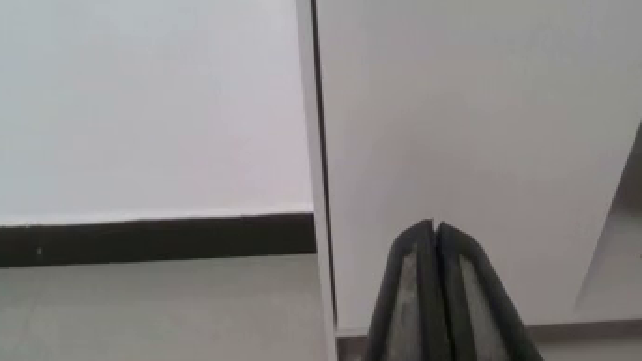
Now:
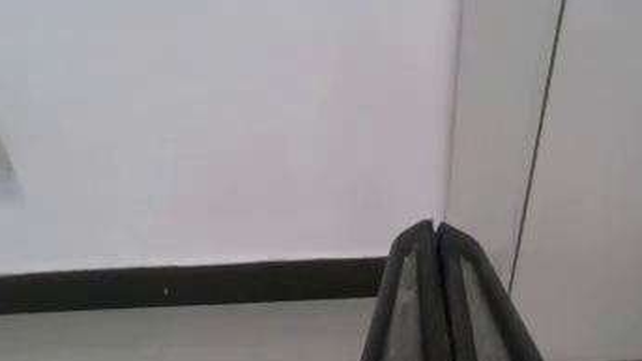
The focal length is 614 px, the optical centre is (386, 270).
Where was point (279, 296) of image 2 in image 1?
[154, 256]
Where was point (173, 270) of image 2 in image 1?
[36, 230]
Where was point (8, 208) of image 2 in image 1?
out of view
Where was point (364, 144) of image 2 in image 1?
[219, 98]
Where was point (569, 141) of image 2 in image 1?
[352, 98]
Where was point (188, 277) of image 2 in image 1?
[53, 237]
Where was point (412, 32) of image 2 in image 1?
out of view
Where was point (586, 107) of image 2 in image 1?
[362, 61]
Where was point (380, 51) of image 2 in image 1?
out of view
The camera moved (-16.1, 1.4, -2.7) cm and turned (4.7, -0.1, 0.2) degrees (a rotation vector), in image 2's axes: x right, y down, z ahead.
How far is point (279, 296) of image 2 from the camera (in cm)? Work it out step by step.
In image 1: (154, 256)
Lens distortion: small
With the camera's turn undone = (154, 256) rotated by (-4.7, 0.1, -0.2) degrees = (155, 307)
Parallax in x = 155 − 279 = -124 px
Pixels from centre = 155 − 386 = -231 px
Depth = (focal length × move right − pixels from centre × move ahead) ÷ parallax = (614 × (-16.1) − (-231) × (-2.7)) ÷ (-124) = (-9885.4 − 623.7) ÷ (-124) = -10509.1 ÷ (-124) = 84.8 cm
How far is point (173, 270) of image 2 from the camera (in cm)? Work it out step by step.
In image 1: (36, 230)
Lens distortion: small
With the camera's turn undone = (36, 230) rotated by (-4.7, 0.1, -0.2) degrees = (38, 282)
Parallax in x = 38 − 173 = -135 px
Pixels from centre = 38 − 386 = -348 px
Depth = (focal length × move right − pixels from centre × move ahead) ÷ parallax = (614 × (-16.1) − (-348) × (-2.7)) ÷ (-135) = (-9885.4 − 939.6) ÷ (-135) = -10825 ÷ (-135) = 80.2 cm
